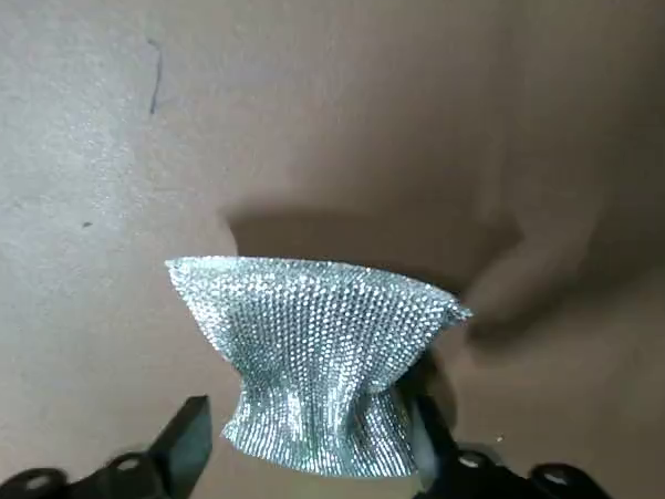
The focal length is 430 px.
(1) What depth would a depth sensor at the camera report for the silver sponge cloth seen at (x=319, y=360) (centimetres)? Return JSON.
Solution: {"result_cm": 14.7}
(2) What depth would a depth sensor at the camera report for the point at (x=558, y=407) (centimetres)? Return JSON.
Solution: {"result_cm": 17.9}
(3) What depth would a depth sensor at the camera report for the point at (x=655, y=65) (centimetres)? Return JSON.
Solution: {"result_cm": 10.6}
